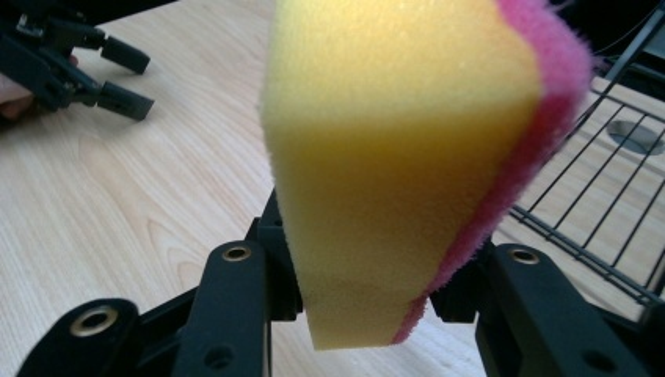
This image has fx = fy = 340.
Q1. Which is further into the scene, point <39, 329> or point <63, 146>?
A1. point <63, 146>

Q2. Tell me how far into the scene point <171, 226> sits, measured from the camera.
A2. 24.7 cm

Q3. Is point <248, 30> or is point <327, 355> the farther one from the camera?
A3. point <248, 30>

